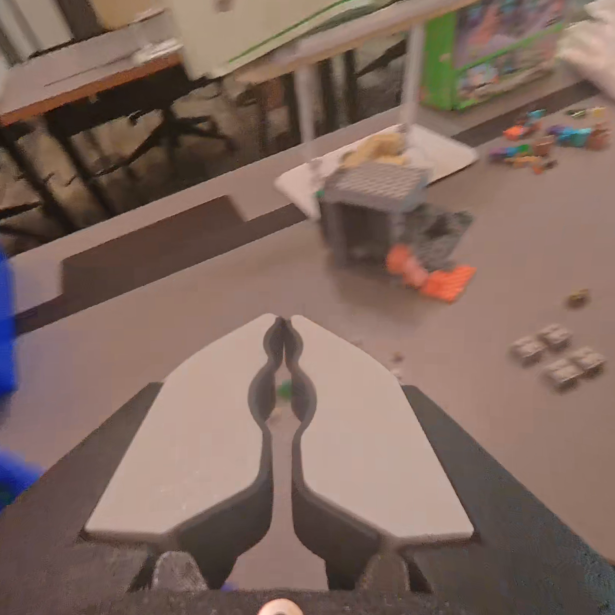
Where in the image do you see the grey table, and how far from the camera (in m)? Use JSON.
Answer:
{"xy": [549, 459], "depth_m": 0.264}

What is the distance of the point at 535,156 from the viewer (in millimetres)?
521

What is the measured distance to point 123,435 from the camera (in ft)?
0.249

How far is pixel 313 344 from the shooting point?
0.359 ft

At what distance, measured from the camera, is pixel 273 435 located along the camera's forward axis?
0.309 meters

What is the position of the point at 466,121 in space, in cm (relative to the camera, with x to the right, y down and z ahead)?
(22.3, -25.7, 62.3)

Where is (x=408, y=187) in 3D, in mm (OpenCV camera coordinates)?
(80, -93, 345)

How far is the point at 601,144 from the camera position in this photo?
19.90 inches

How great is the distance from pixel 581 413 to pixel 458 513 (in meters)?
0.277

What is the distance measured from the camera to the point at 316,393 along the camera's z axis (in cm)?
9.1

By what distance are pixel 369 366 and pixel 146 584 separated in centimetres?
6.7

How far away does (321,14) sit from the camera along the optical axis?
0.398 meters

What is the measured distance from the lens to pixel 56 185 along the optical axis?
2566 millimetres

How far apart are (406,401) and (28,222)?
272.6 centimetres
